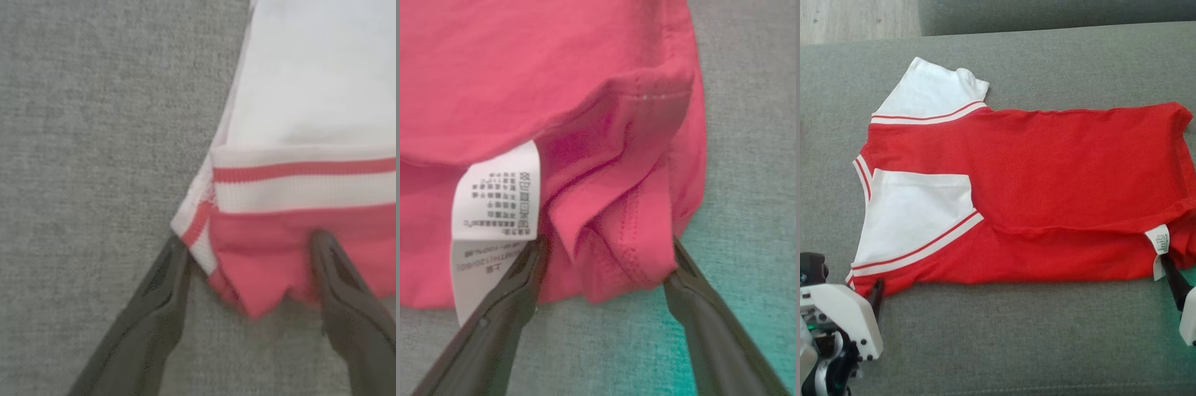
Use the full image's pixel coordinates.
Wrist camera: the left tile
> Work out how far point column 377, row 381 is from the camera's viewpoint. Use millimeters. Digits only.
61
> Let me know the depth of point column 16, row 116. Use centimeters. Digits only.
10.2
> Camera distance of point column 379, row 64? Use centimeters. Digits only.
10.3
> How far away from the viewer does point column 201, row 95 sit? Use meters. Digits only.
0.106
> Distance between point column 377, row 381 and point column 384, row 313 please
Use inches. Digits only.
0.6
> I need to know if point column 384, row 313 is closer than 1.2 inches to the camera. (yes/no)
No.
